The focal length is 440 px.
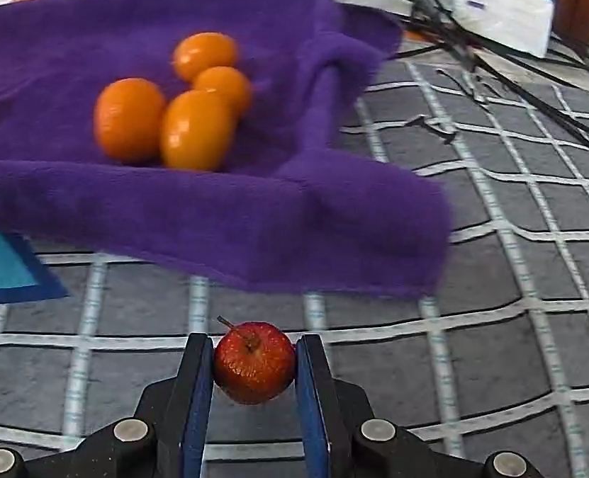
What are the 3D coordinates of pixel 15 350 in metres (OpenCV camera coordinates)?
(-0.106, 0.043, 0.139)

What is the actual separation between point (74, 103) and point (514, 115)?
0.274 meters

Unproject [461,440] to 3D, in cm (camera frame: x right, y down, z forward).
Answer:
(5.7, 6.6, 12.8)

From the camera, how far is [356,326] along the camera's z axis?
0.154m

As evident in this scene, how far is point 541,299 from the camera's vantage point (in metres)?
0.156

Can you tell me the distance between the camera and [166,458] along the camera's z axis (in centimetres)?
7.1

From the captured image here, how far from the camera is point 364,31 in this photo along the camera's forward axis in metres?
0.274

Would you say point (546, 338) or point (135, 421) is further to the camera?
point (546, 338)

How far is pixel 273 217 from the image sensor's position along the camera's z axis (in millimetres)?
148

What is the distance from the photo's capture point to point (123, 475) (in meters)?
0.065

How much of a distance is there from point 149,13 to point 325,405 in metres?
0.301

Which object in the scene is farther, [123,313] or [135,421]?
[123,313]

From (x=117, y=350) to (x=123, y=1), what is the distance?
0.872ft

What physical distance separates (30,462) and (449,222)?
0.488 ft

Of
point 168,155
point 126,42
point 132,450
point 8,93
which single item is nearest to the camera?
point 132,450

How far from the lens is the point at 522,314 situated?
0.149 meters

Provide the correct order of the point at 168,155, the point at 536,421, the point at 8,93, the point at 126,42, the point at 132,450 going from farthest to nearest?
the point at 126,42
the point at 8,93
the point at 168,155
the point at 536,421
the point at 132,450

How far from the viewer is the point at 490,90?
0.267 m

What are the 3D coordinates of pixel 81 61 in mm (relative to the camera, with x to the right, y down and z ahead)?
(-146, -125, 262)

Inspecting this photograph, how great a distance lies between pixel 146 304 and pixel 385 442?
0.361ft

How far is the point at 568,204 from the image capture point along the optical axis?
0.198 meters

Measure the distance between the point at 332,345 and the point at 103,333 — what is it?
0.083 m

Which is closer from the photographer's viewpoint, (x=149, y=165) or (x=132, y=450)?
(x=132, y=450)
